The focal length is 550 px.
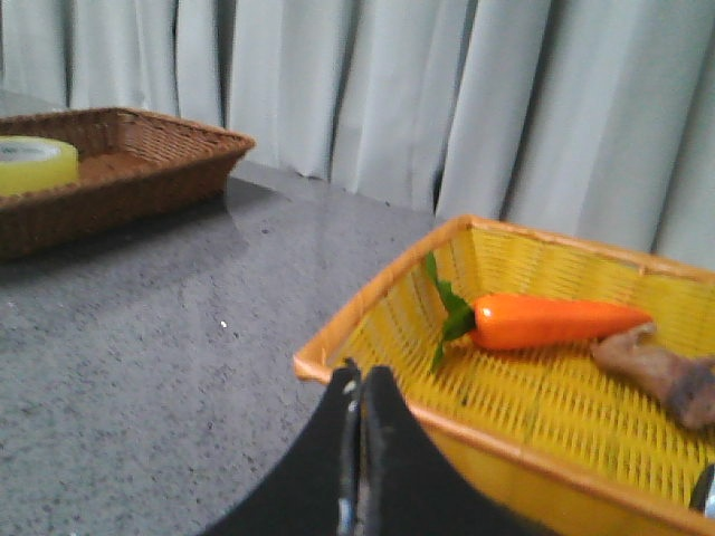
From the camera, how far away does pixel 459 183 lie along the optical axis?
647 millimetres

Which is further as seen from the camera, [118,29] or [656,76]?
[118,29]

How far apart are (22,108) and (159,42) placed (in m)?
0.295

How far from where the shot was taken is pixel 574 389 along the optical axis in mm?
367

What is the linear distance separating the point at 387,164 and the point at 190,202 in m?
0.238

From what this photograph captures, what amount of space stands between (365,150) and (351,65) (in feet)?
0.361

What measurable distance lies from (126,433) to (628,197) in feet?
1.673

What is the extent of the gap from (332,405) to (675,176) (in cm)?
58.1

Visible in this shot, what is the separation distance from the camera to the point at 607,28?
0.536m

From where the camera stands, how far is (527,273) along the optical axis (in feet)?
1.526

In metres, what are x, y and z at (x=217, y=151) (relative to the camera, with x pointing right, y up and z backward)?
(-0.153, 0.111, -0.580)

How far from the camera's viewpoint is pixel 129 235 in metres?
0.523

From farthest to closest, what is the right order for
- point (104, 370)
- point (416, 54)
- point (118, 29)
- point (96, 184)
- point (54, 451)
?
1. point (118, 29)
2. point (416, 54)
3. point (96, 184)
4. point (104, 370)
5. point (54, 451)

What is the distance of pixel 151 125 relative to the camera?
0.697 m

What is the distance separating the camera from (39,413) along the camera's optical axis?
30.2 cm

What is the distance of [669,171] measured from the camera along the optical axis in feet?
1.818

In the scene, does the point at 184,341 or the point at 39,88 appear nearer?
the point at 184,341

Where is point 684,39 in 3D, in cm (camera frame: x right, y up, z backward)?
(29.3, 19.7, -50.2)

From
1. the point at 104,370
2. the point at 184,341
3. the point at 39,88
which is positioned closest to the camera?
the point at 104,370

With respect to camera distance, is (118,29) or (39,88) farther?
(39,88)

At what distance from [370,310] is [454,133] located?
35.6 cm

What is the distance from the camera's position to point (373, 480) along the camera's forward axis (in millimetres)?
74

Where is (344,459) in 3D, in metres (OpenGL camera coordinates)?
(-0.002, -0.029, -0.078)
